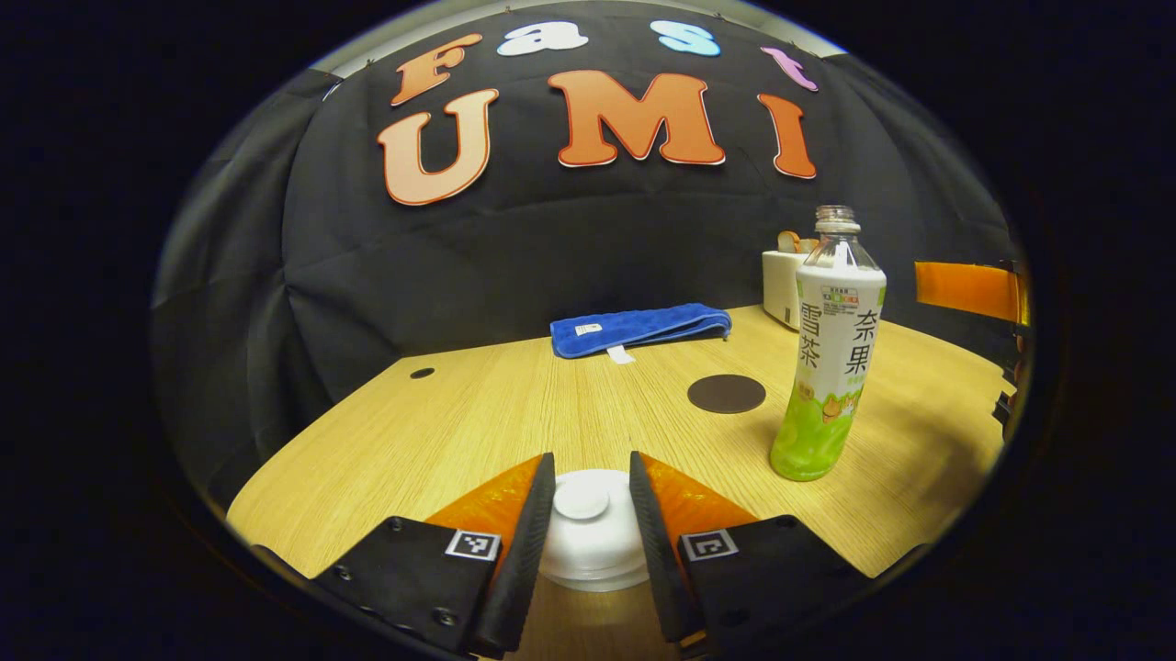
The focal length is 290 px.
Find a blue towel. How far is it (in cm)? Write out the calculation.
Position in the image: (638, 327)
Edges: (552, 340), (728, 316)
Span in pixels = √((728 - 552)² + (340 - 316)²) = 178 px
True span ≈ 34.7 cm
Depth = focal length × true span / span in pixels = 290 × 34.7 / 178 = 56.5 cm
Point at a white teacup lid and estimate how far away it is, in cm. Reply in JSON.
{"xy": [593, 554], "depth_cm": 8.4}
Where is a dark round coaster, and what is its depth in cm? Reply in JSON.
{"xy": [724, 393], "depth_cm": 32.6}
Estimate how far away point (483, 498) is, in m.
0.094
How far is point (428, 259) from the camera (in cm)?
56.0
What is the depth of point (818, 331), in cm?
13.2
